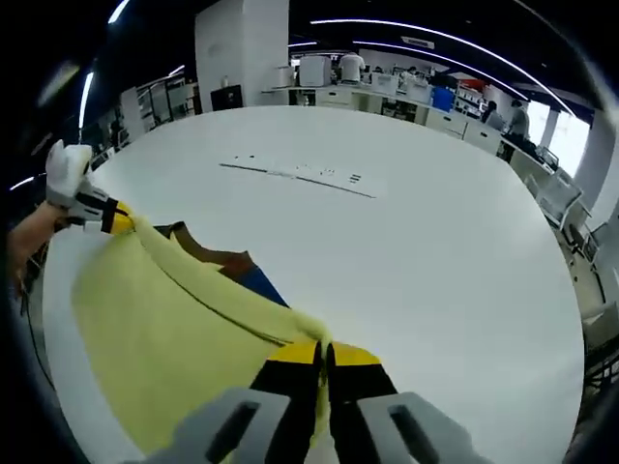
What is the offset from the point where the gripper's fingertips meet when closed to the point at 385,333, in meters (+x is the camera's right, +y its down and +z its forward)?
(0.037, 0.009, 0.011)

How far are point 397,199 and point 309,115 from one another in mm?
529

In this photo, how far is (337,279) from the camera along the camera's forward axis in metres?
0.171

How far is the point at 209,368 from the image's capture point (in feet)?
0.352

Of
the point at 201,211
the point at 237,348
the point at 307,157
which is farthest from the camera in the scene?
the point at 307,157

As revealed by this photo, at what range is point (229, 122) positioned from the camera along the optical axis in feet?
1.966

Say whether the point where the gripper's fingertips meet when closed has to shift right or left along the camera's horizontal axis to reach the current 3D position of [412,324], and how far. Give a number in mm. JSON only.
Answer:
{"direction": "right", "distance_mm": 61}

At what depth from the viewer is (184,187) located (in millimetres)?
284

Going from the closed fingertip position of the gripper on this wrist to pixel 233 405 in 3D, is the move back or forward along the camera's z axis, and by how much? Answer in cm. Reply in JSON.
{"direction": "back", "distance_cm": 7.9}

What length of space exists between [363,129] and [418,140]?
154mm

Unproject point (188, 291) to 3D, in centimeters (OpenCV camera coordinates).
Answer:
(-11.4, 3.8, 14.7)

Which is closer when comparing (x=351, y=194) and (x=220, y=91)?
(x=351, y=194)

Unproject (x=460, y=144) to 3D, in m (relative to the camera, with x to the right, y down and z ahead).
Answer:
(0.475, -0.350, 0.507)

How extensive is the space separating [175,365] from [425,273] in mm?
230

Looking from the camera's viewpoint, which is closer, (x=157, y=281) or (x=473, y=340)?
(x=473, y=340)

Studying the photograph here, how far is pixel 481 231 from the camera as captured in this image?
217 mm

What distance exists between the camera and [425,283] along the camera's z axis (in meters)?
0.167

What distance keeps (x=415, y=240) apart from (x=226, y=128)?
658mm

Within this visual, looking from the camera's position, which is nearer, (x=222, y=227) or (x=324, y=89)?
(x=222, y=227)

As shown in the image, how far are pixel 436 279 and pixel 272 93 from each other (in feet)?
10.082

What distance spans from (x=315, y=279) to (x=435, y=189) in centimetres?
24.6

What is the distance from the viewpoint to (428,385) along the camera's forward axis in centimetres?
10.7

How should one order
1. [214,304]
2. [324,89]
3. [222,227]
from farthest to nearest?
[324,89]
[222,227]
[214,304]

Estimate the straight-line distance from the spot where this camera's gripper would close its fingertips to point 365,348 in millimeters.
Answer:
26

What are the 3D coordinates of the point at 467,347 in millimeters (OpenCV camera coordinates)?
(122, 83, 122)

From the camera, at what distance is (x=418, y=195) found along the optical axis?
26.2 centimetres

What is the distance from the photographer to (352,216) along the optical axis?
0.743 feet
